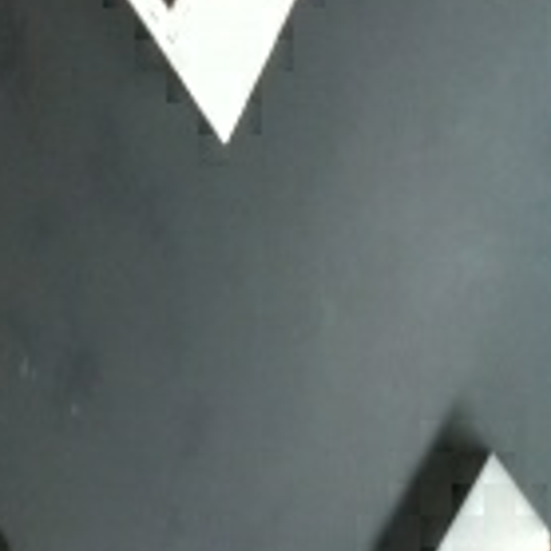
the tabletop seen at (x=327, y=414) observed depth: 0.197 m
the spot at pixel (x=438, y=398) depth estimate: 0.205 m
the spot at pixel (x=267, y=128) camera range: 0.179 m
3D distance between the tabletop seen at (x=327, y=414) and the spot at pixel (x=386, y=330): 0.024 m
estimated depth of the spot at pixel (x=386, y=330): 0.197 m
